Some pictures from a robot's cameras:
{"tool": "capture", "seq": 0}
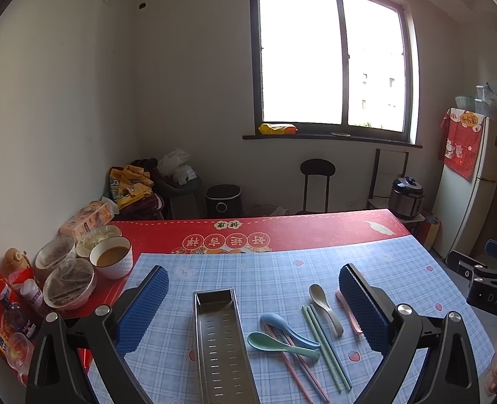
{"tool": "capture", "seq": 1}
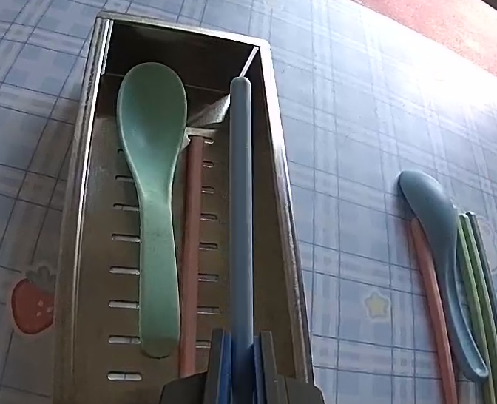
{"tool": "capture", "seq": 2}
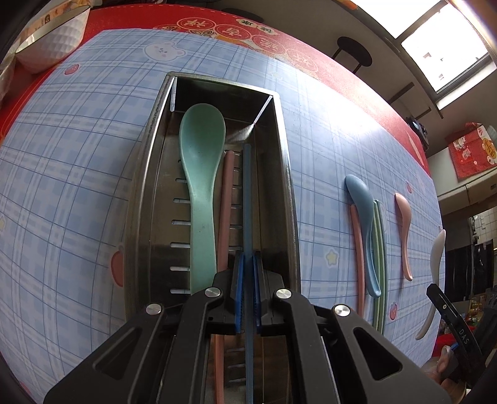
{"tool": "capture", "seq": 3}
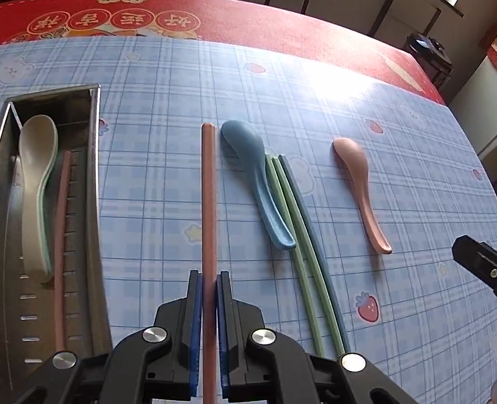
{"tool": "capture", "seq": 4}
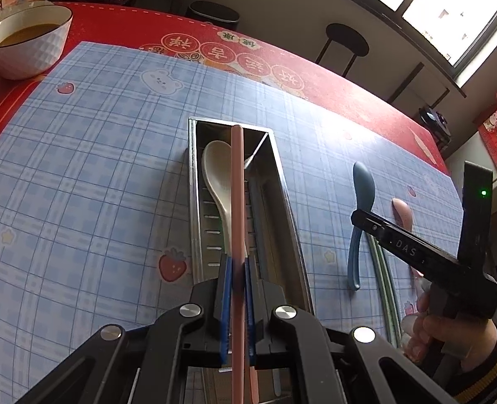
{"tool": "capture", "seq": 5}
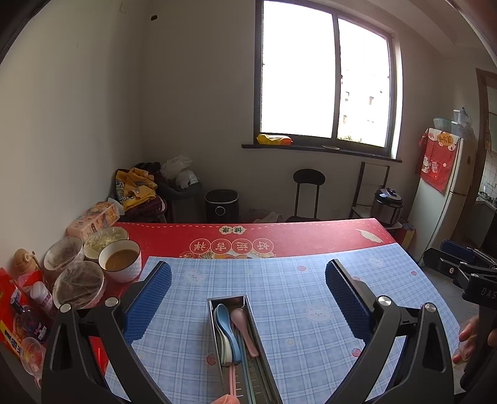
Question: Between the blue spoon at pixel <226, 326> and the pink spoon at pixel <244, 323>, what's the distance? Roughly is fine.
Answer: About 0.04 m, straight-line.

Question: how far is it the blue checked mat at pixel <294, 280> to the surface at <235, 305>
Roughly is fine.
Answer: It's about 0.19 m.

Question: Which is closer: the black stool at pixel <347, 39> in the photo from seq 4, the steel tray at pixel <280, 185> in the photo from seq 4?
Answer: The steel tray is the nearer one.

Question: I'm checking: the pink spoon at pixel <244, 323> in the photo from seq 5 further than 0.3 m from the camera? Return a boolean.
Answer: True

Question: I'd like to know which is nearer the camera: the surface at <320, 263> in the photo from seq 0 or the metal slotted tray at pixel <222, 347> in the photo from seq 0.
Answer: The nearer one is the metal slotted tray at pixel <222, 347> in the photo from seq 0.

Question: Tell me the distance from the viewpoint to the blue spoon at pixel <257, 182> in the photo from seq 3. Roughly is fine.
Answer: The camera is 0.26 m from the blue spoon at pixel <257, 182> in the photo from seq 3.

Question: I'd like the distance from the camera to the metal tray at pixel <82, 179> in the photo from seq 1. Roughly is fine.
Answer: Looks like 0.17 m.

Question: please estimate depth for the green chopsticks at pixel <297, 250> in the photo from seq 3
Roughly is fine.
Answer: Roughly 0.24 m from the viewpoint.

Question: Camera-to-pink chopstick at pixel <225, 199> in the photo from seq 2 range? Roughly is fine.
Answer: It's roughly 0.14 m from the lens.

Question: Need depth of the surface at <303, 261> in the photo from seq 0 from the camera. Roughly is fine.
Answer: Estimated at 0.57 m.

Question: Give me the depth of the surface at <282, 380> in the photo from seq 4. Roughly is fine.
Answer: It's 0.19 m away.

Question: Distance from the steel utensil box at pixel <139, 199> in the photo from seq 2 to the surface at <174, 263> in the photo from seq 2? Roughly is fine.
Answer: They're about 0.05 m apart.

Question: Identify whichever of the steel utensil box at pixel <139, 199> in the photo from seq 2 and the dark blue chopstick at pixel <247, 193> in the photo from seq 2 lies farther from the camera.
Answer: I think the dark blue chopstick.

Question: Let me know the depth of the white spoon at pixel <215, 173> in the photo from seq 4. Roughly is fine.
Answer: Looks like 0.25 m.

